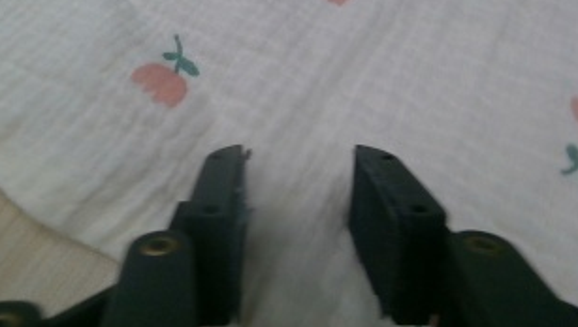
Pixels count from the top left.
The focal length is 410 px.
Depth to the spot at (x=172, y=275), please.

6.3 cm.

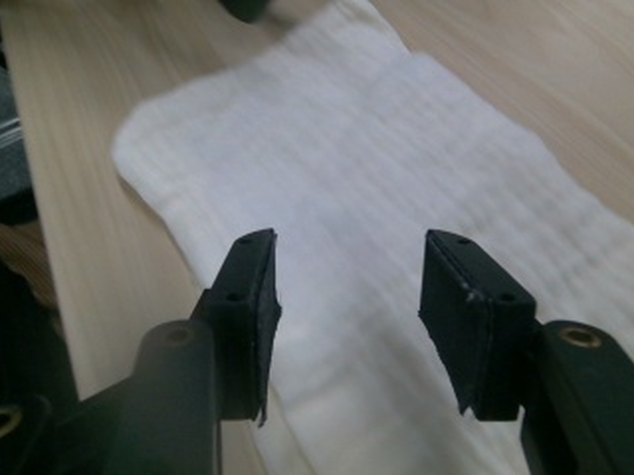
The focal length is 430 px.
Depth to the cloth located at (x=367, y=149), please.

18.5 cm.

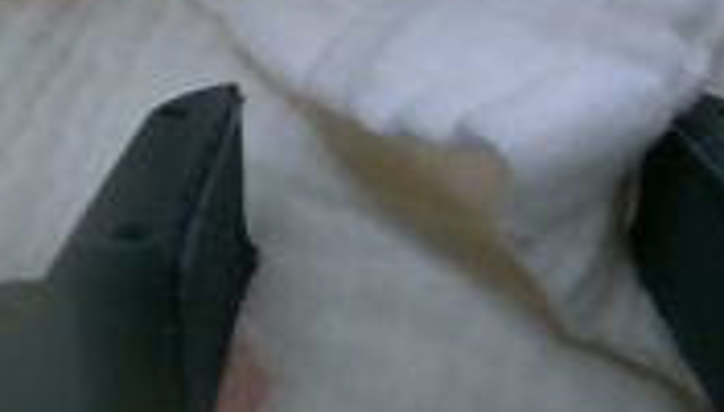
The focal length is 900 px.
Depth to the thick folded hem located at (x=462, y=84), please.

8.8 cm.

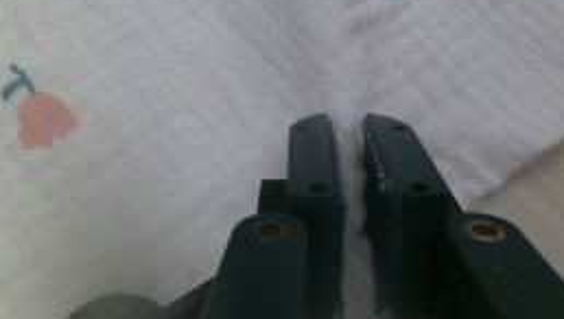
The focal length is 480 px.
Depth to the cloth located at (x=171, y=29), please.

13.5 cm.

